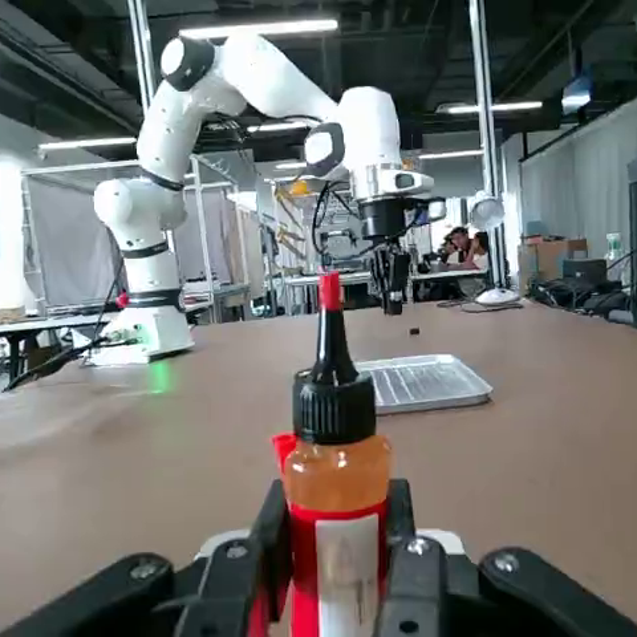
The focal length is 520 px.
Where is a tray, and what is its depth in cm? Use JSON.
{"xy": [413, 384], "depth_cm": 69.8}
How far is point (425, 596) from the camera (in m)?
0.088
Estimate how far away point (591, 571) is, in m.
0.282
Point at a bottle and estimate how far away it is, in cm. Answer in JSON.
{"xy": [336, 471], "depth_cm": 12.2}
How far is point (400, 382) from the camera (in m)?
0.714
